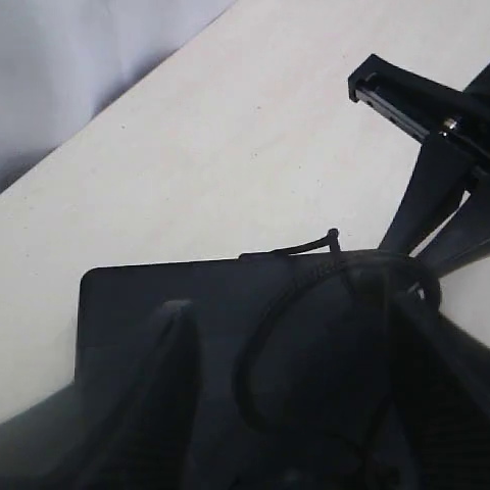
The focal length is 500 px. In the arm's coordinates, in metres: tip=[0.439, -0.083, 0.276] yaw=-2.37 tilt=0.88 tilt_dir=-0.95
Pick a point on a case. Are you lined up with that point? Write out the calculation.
Case: at (158, 297)
Where the gripper would land, going straight down: (225, 451)
Gap right in the image ≈ -0.055 m
Gap up in the image ≈ 0.101 m
Image right, in the arm's axes = (cos(yaw), sin(yaw)) = (cos(-2.37), sin(-2.37)) = (-0.717, -0.697)
Image up, in the arm's axes = (-sin(yaw), cos(yaw)) = (0.697, -0.717)
Move = gap right × image right + gap up × image up = -0.055 × (-0.717, -0.697) + 0.101 × (0.697, -0.717) = (0.110, -0.034) m
Goal = tip + move = (0.439, -0.083) + (0.110, -0.034) = (0.549, -0.117) m
Length of the move = √(0.110² + (-0.034)²) = 0.115 m
Lined up (within 0.02 m)? 0.115 ≥ 0.02, so no
